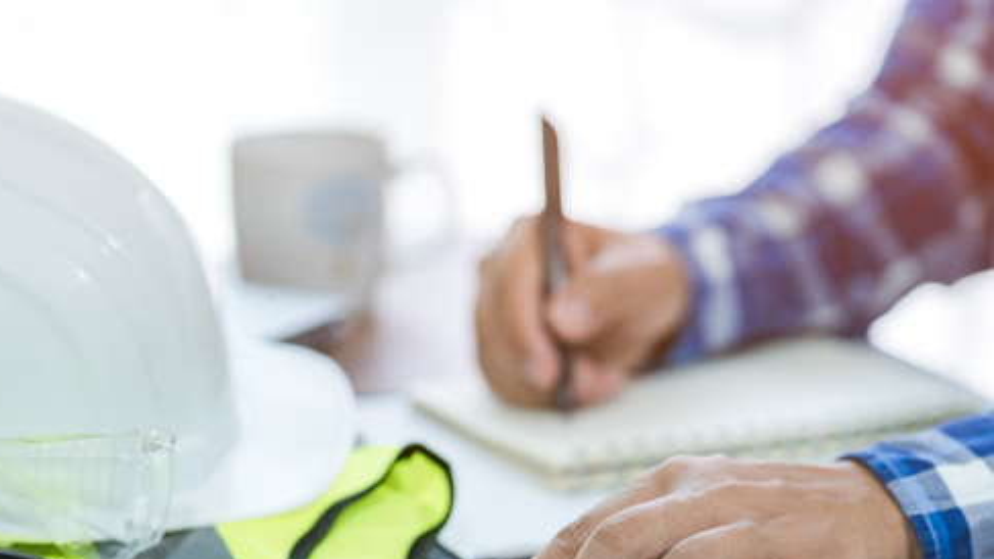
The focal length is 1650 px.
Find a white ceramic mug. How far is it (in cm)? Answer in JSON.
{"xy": [315, 211], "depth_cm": 91.1}
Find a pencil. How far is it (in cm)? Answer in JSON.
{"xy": [556, 251], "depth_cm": 81.0}
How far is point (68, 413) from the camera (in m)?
0.590
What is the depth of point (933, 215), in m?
0.923
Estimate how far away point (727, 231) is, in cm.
88.4
